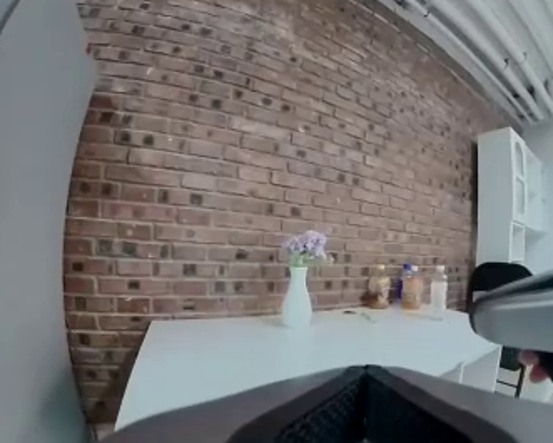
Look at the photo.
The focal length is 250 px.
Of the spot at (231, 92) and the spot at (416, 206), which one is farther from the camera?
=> the spot at (416, 206)
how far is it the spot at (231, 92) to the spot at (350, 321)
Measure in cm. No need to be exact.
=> 97 centimetres
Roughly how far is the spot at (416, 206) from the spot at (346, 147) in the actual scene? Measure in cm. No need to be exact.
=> 52 centimetres
